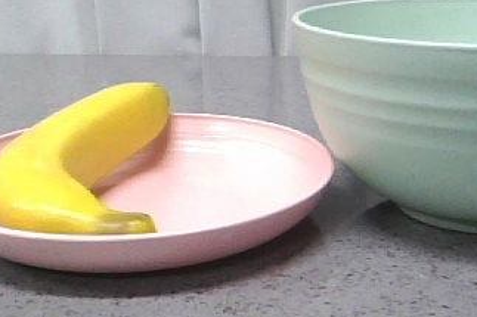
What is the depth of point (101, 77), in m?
0.85
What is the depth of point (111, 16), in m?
0.82
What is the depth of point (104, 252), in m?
0.28
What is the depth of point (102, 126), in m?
0.38
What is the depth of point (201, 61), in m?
0.84
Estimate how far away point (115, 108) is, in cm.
39.7
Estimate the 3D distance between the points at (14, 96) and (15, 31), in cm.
7.5
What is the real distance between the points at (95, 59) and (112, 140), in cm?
50.5
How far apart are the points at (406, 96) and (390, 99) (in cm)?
0.8
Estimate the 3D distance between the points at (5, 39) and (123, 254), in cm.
66.4
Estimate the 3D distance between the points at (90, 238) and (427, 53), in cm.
14.7
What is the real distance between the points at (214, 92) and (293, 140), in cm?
45.4
